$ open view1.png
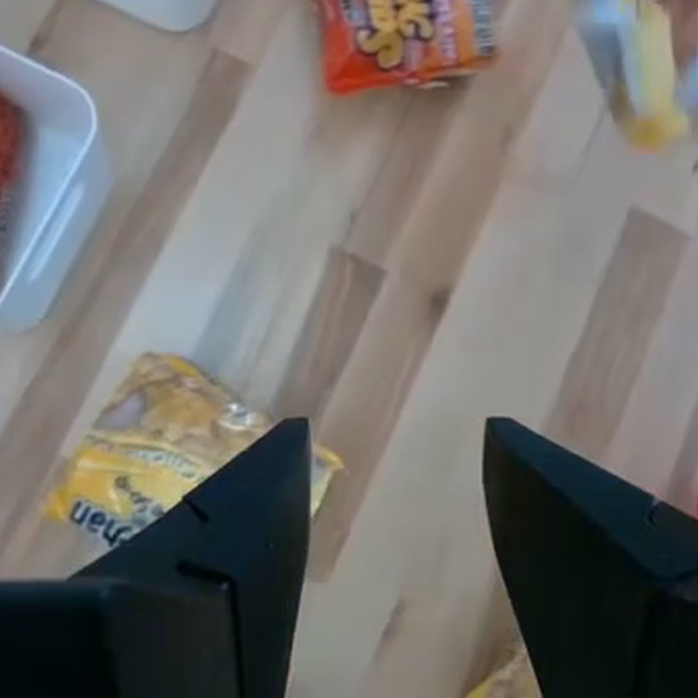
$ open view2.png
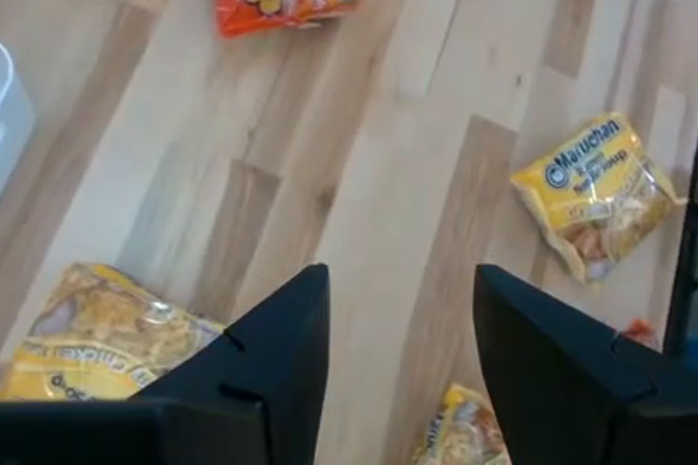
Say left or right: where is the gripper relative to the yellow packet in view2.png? left
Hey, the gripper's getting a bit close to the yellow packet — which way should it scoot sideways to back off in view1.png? right
